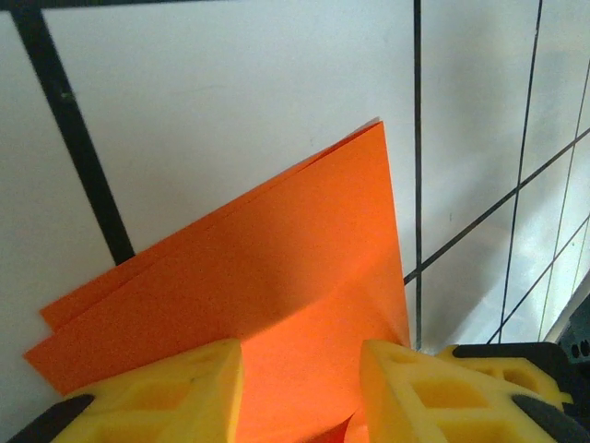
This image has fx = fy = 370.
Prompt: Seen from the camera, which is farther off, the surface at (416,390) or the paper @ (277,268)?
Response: The paper @ (277,268)

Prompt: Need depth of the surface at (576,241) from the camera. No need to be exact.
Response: 0.34 m

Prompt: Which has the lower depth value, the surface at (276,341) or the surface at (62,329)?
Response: The surface at (62,329)

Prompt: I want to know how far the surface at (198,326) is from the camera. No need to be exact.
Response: 0.08 m

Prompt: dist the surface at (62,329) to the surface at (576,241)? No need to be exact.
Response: 0.42 m

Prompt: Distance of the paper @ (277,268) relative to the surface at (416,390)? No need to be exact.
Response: 0.04 m

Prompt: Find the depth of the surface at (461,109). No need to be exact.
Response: 0.14 m

